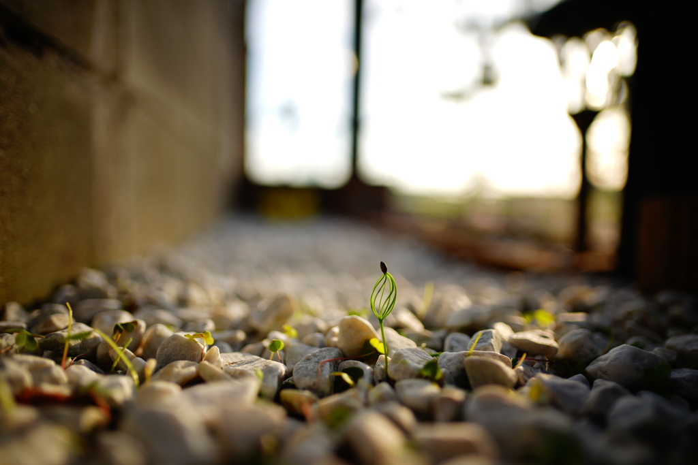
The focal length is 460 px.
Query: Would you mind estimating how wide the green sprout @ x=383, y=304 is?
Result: About 0.6 inches.
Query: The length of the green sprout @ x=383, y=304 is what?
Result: It comes to about 2.7 inches.
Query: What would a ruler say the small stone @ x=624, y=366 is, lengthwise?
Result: About 1.6 inches, I think.
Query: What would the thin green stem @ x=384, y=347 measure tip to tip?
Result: close to 1.2 inches
